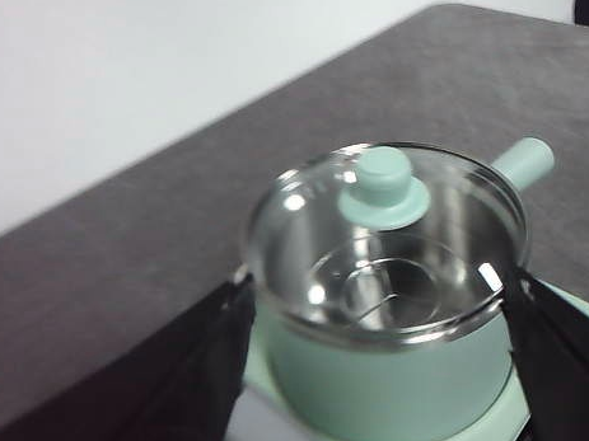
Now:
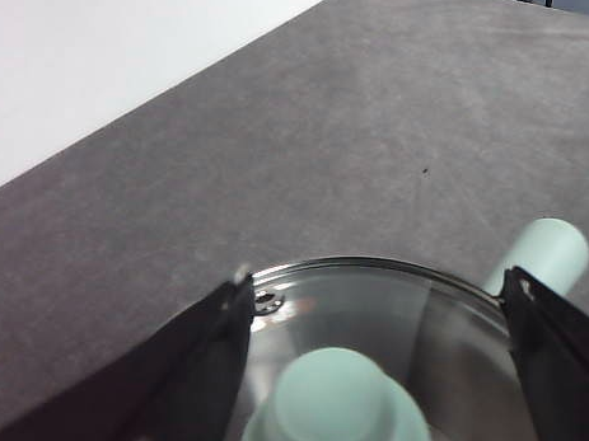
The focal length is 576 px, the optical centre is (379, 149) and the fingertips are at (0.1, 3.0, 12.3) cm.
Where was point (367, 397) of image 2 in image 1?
[400, 162]
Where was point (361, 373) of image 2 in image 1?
[398, 154]
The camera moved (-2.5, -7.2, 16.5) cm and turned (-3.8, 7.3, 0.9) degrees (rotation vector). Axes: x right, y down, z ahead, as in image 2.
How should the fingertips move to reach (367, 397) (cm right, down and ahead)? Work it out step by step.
Same point in image 1: (400, 162)
Lens distortion: small
Corrected for the turn = (400, 162) rotated by (3.8, -7.3, -0.9) degrees = (326, 124)
Disparity in y = 124 - 397 = -273 px
Pixels from centre = 124 - 149 = -25 px
Depth = (focal length · move down - pixels from centre · move ahead) / disparity = (576 · (-7.2) - (-25) · 16.5) / (-273) = (-4147.2 - (-412.5)) / (-273) = -3734.7 / (-273) = 13.7 cm
Right of the camera = (x - centre x) · depth / focal length = (367 - 379) · 13.7 / 576 = -0.3 cm
Down from the camera = (y - centre y) · depth / focal length = (397 - 149) · 13.7 / 576 = 5.9 cm
From the fingertips = (right, down, depth) - fingertips = (-0.3, 5.9, 13.7) - (0.1, 3.0, 12.3) = (-0.4, 2.9, 1.4) cm
Between the fingers? no
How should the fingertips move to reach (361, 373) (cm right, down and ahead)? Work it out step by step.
Same point in image 1: (398, 154)
Lens distortion: small
Corrected for the turn = (398, 154) rotated by (3.8, -7.3, -0.9) degrees = (324, 116)
Disparity in y = 116 - 373 = -257 px
Pixels from centre = 116 - 149 = -33 px
Depth = (focal length · move down - pixels from centre · move ahead) / disparity = (576 · (-7.2) - (-33) · 16.5) / (-257) = (-4147.2 - (-544.5)) / (-257) = -3602.7 / (-257) = 14.0 cm
Right of the camera = (x - centre x) · depth / focal length = (361 - 379) · 14.0 / 576 = -0.4 cm
Down from the camera = (y - centre y) · depth / focal length = (373 - 149) · 14.0 / 576 = 5.4 cm
From the fingertips = (right, down, depth) - fingertips = (-0.4, 5.4, 14.0) - (0.1, 3.0, 12.3) = (-0.5, 2.4, 1.7) cm
Between the fingers? no
